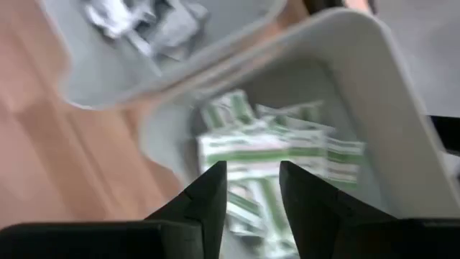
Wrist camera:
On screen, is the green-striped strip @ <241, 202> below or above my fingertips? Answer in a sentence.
In the 2D image, the green-striped strip @ <241, 202> is below the fingertips.

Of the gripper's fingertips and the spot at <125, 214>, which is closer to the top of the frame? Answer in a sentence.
The gripper's fingertips are nearer the top of the frame than the spot at <125, 214>.

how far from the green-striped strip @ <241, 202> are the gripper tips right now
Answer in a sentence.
The distance separating the green-striped strip @ <241, 202> from the fingertips is 6.2 cm.

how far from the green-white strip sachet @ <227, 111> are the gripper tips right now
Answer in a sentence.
The distance separating the green-white strip sachet @ <227, 111> from the fingertips is 6.9 cm.

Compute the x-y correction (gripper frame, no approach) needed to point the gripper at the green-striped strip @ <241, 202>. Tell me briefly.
You'd move 0.6 cm left and 4.9 cm down.

